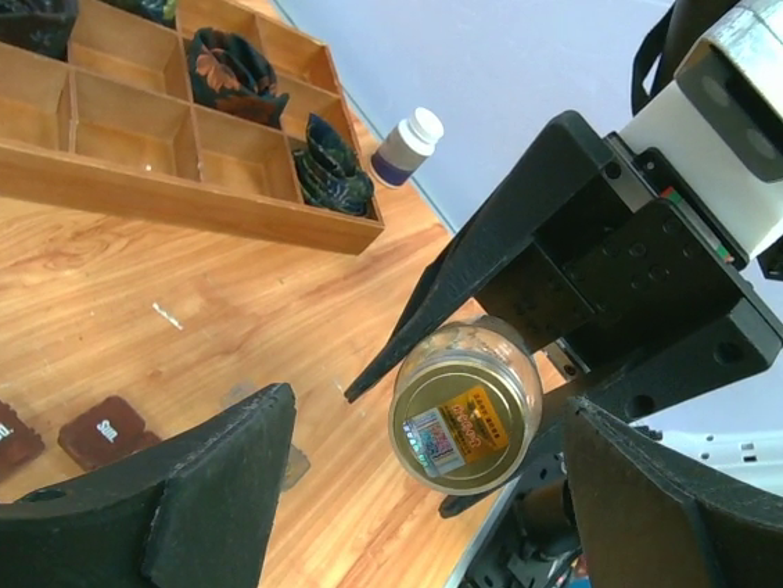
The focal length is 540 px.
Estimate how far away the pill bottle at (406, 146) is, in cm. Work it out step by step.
True size ~ 4.7 cm
Opposite edges: (392, 132), (422, 162)
Size in the image = sqrt((422 - 392)**2 + (162 - 132)**2) = 42 px
Depth = focal length * true size / size in the image = 540 * 4.7 / 42 = 60.4 cm
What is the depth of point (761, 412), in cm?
67.7
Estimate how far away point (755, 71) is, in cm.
12.3
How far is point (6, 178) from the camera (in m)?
0.34
